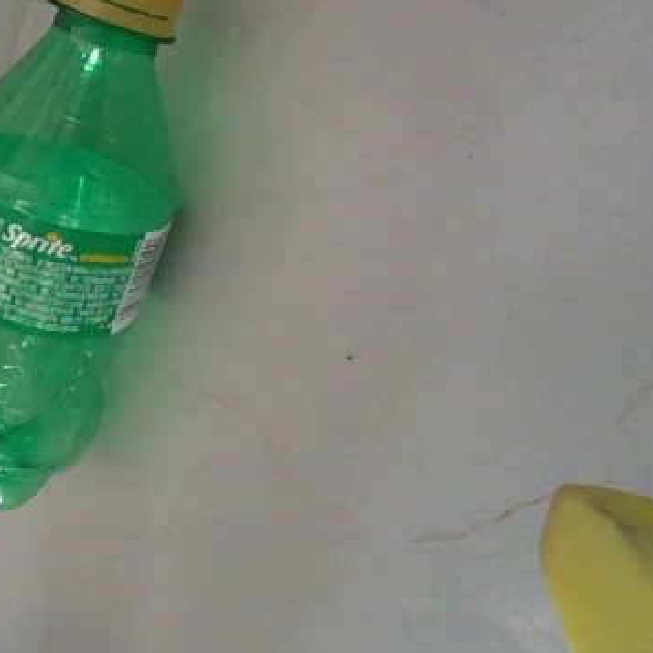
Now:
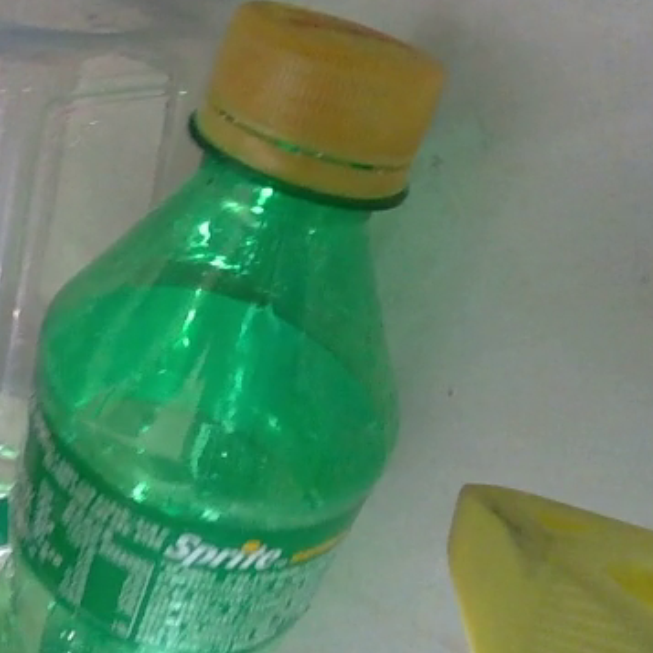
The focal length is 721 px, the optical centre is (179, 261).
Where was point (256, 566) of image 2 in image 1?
[57, 254]
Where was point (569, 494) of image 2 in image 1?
[283, 267]
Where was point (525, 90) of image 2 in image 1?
[264, 1]
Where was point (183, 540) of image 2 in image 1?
[12, 227]
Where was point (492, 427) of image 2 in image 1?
[245, 227]
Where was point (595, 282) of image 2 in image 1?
[296, 119]
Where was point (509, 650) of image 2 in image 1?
on the gripper
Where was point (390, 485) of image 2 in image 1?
[190, 283]
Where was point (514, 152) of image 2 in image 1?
[259, 41]
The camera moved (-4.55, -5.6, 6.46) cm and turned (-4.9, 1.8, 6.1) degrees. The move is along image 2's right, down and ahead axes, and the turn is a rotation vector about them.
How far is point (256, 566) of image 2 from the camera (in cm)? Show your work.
Match in image 1: (57, 254)
Lens distortion: small
With the camera's turn undone = (57, 254) rotated by (4.9, -1.8, -6.1) degrees = (30, 206)
Shift in y = 206 - 566 = -360 px
Pixels from centre = 206 - 261 = -55 px
Depth = (focal length * move down - pixels from centre * move ahead) / shift = (721 * (-5.6) - (-55) * 6.46) / (-360) = (-4037.6 - (-355.3)) / (-360) = -3682.3 / (-360) = 10.2 cm
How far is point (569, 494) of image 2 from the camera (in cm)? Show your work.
Match in image 1: (283, 267)
Lens distortion: small
With the camera's turn undone = (283, 267) rotated by (4.9, -1.8, -6.1) degrees = (257, 196)
Shift in x = 257 - 569 = -312 px
Pixels from centre = 257 - 179 = 78 px
Depth = (focal length * move right - pixels from centre * move ahead) / shift = (721 * (-4.55) - 78 * 6.46) / (-312) = (-3280.55 - 503.88) / (-312) = -3784.43 / (-312) = 12.1 cm
